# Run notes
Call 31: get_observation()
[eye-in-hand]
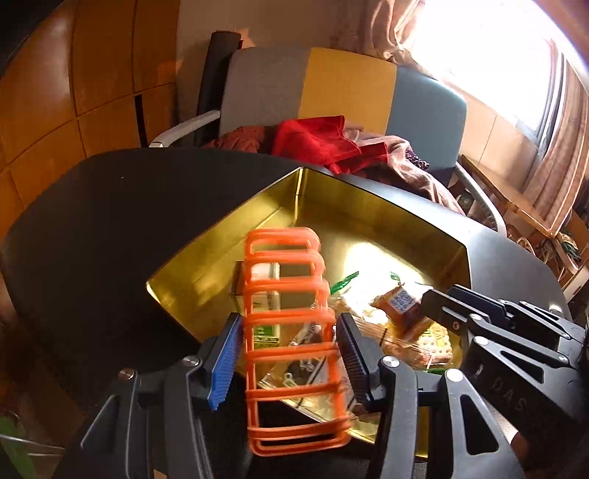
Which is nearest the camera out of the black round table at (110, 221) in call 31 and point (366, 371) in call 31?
point (366, 371) in call 31
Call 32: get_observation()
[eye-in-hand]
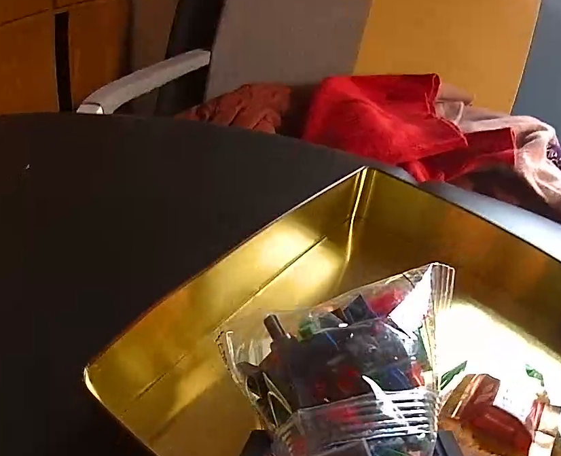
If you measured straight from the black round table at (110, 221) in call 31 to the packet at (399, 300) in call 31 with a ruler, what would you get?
about 41.7cm
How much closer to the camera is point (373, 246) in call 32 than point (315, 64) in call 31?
34.8cm
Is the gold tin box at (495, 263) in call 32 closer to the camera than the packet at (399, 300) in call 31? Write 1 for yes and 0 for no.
0
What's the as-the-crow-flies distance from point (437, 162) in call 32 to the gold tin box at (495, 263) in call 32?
about 36.3cm
